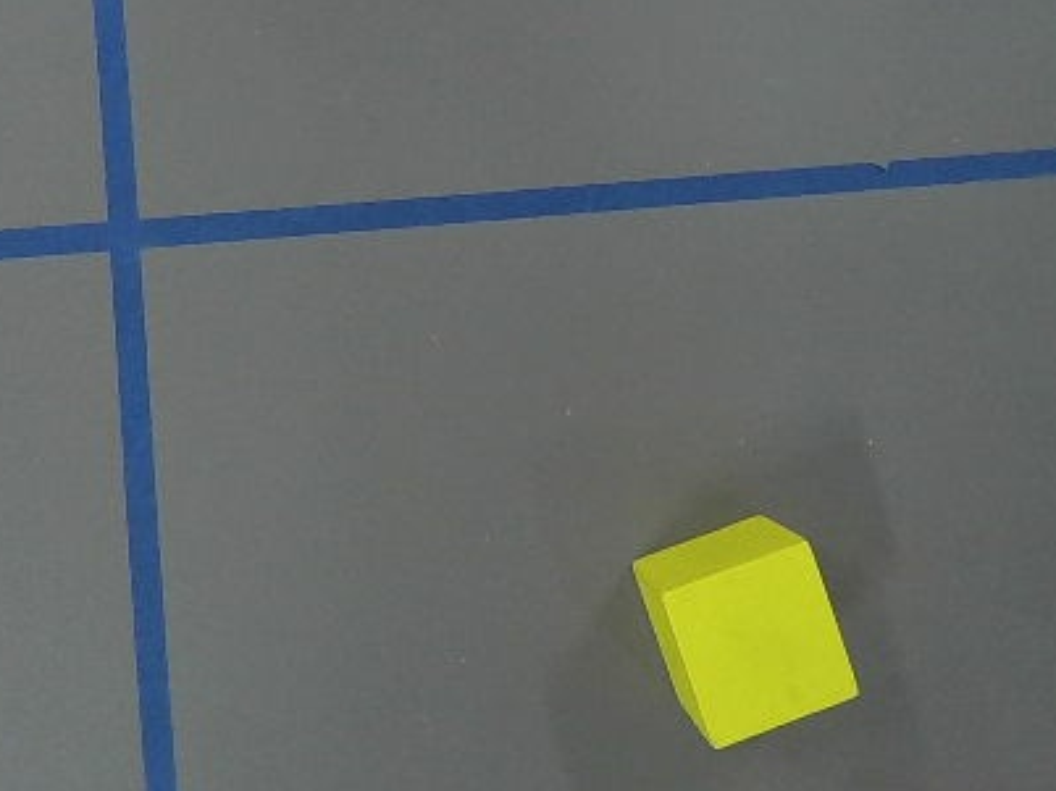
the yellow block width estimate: 2 inches
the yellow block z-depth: 15 inches
